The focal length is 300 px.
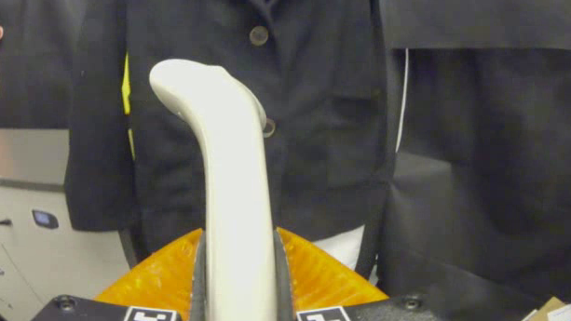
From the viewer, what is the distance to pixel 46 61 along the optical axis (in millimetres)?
599

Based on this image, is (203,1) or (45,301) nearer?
(203,1)

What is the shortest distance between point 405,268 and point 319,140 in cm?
96.4

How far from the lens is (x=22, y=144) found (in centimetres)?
43.7

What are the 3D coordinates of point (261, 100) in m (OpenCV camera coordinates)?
(-0.029, -0.083, 0.355)

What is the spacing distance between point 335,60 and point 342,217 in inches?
10.23

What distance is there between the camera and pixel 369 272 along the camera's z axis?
122.4 cm

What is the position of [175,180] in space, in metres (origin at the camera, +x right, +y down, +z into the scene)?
(-0.129, 0.031, 0.343)

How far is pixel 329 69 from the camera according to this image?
1.264ft

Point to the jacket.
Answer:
(237, 71)

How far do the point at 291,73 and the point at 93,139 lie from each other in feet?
0.866

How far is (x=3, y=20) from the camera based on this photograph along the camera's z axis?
482 mm

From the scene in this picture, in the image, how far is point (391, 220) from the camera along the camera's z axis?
1.098m

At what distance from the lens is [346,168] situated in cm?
42.2

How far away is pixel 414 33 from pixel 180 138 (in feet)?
2.593

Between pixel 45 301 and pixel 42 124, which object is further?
pixel 42 124

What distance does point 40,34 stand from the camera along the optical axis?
559mm

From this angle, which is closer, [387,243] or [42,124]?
[42,124]

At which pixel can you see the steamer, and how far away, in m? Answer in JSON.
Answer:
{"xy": [227, 209], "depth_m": 0.125}
